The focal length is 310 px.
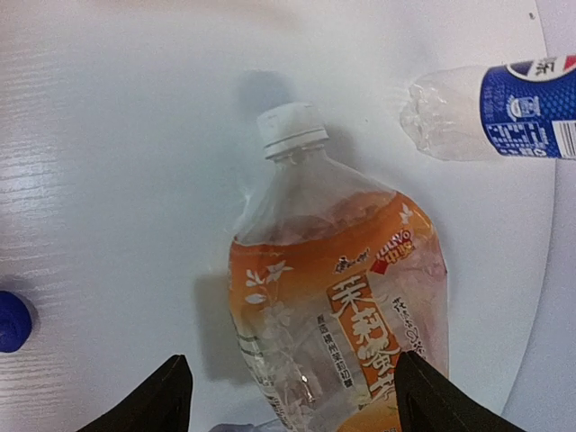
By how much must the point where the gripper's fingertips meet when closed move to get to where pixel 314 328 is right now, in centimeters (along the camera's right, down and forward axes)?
(1.0, -0.3, 3.6)

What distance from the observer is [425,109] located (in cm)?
17.6

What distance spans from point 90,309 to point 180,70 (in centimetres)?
12.6

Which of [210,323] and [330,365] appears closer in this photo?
[330,365]

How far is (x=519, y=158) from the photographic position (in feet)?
0.93

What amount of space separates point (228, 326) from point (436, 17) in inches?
10.96

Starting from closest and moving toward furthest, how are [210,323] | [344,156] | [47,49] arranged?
[47,49], [210,323], [344,156]

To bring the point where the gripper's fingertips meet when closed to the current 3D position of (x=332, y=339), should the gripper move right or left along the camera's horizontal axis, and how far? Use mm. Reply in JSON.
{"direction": "right", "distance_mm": 18}

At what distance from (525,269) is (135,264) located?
0.45 meters

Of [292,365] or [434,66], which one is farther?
[434,66]

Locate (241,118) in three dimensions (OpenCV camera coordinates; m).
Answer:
(-0.024, -0.048, 0.148)

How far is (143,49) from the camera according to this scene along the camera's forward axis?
121 mm

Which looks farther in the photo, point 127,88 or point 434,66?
point 434,66

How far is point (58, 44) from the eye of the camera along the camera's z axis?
101 millimetres

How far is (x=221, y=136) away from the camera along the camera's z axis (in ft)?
0.47

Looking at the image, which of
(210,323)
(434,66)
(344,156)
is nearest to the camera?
(210,323)

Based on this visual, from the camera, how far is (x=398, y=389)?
89 millimetres

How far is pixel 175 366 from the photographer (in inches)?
3.25

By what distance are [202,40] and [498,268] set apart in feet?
1.16

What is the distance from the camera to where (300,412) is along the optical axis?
0.13 metres

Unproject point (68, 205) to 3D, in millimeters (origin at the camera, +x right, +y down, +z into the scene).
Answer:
(-102, -4, 117)

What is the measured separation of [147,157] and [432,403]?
14.5 cm

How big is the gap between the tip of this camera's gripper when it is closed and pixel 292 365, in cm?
3.9

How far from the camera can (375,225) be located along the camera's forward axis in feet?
0.44

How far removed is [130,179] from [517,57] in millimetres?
421

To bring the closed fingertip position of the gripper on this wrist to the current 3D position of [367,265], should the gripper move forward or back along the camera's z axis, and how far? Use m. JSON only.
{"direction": "forward", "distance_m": 0.040}

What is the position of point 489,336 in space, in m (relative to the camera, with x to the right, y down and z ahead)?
(0.252, 0.153, 0.310)
